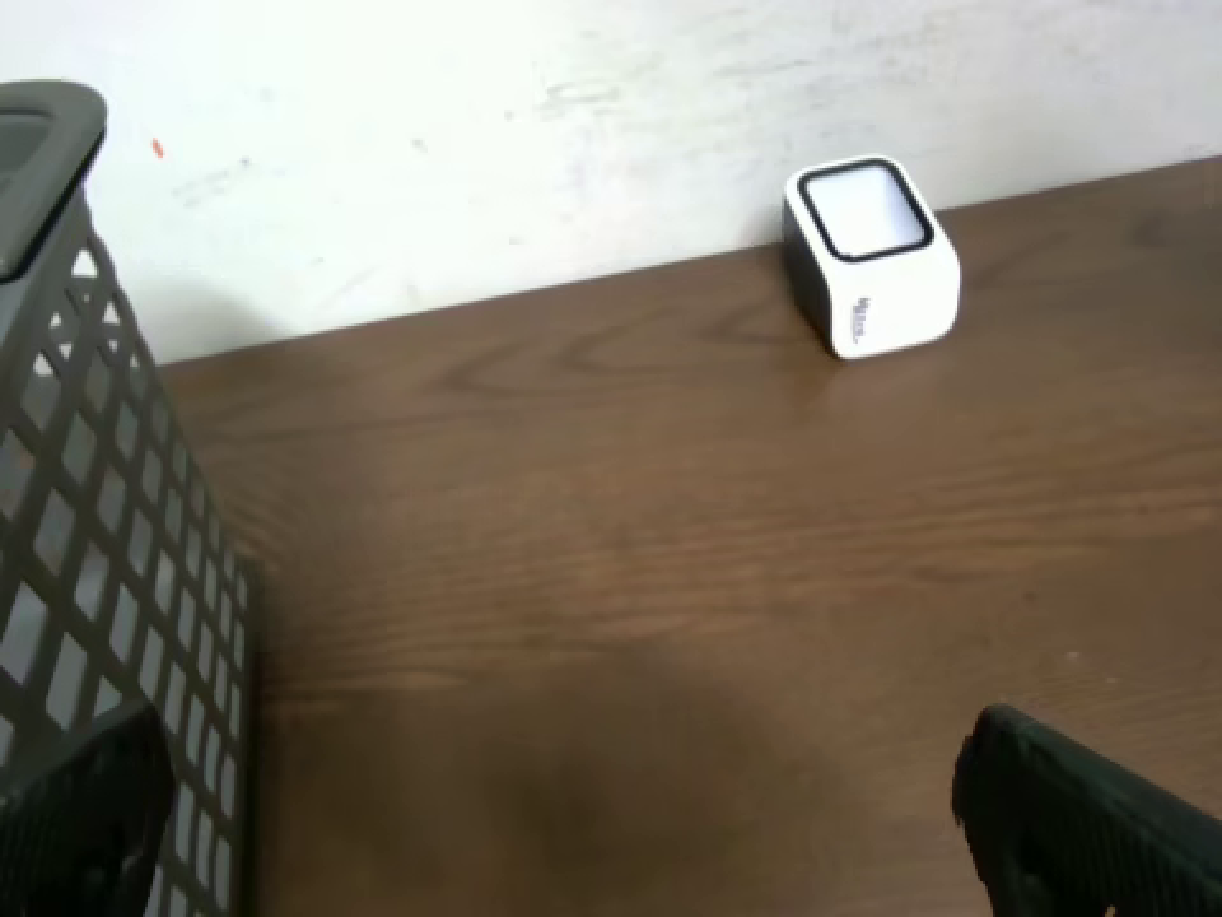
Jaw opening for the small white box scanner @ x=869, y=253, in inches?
3.9 in
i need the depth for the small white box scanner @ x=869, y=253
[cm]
53.3 cm
